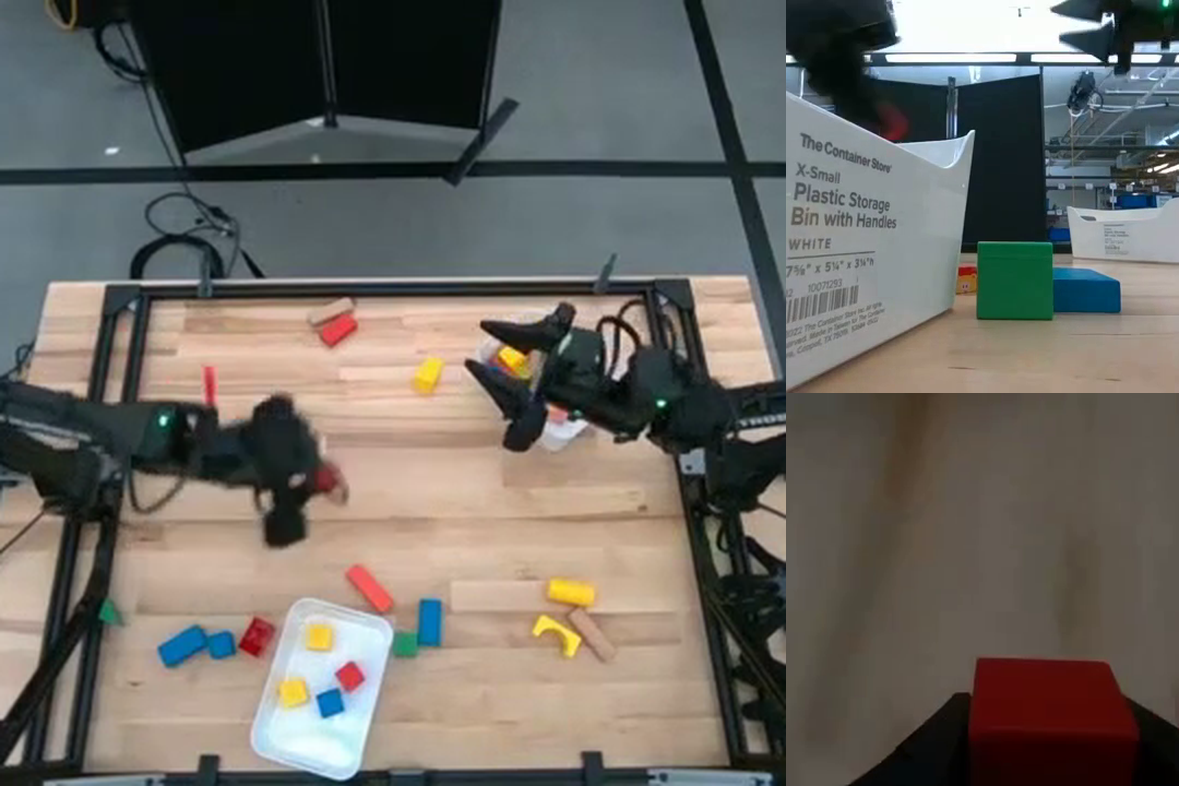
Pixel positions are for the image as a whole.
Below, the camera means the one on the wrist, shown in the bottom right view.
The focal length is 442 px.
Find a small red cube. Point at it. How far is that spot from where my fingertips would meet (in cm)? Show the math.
Where the fingertips would meet: pixel (1044, 719), depth ≈ 11.0 cm
Small red cube: pixel (1052, 749), depth ≈ 8.1 cm
Forward = object depth - fingertip depth = 8.1 - 11.0 = -2.9 cm
Right of the fingertips ≈ -0.1 cm
Down from the fingertips ≈ 0.1 cm
Straight-line distance = √(forward² + right² + down²) = √((-2.9)² + (-0.1)² + 0.1²) = 2.9 cm
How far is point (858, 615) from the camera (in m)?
0.266
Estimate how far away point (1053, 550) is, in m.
0.277
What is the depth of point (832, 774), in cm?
23.3
